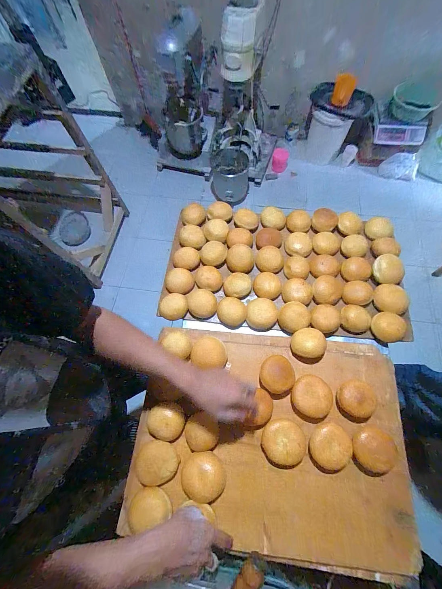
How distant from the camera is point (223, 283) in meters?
0.694

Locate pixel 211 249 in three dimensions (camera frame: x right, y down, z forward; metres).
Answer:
(-0.029, -0.138, 0.743)

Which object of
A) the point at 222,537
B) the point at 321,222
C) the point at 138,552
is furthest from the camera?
the point at 321,222

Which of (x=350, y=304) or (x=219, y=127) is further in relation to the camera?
(x=219, y=127)

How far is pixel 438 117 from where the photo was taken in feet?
5.566

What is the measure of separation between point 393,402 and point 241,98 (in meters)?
1.926

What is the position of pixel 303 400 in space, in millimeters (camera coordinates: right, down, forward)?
(188, 243, 506)

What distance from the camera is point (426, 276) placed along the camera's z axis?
61.06 inches

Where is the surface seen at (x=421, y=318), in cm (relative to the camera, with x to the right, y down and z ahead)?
(136.4, 16.7, 151.2)

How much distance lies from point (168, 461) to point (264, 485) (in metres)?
0.215

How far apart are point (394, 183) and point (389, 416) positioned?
2.130 metres

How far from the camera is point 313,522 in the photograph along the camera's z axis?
1.474 feet

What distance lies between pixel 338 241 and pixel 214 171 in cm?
137.5

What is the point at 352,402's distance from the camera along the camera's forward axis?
0.496 meters

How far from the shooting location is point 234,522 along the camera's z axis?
0.447 metres

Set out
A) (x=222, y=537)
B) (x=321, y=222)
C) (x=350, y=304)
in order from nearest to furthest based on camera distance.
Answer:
1. (x=222, y=537)
2. (x=350, y=304)
3. (x=321, y=222)

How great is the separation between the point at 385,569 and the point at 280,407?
0.351m

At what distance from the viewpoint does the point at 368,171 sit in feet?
6.459

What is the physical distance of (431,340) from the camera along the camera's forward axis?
145.7 cm

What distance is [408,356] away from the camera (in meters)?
1.510

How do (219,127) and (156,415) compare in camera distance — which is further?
(219,127)

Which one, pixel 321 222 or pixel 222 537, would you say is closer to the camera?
pixel 222 537

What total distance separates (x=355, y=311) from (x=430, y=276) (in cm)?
141.9
